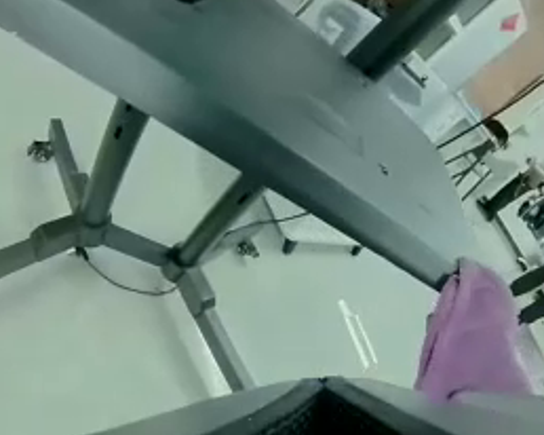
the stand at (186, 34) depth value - 14.1 cm.
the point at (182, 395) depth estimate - 59.9 cm.
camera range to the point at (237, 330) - 77.0 cm.
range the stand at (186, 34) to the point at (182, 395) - 66.0 cm.
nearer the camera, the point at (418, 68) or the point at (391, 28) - The point at (391, 28).
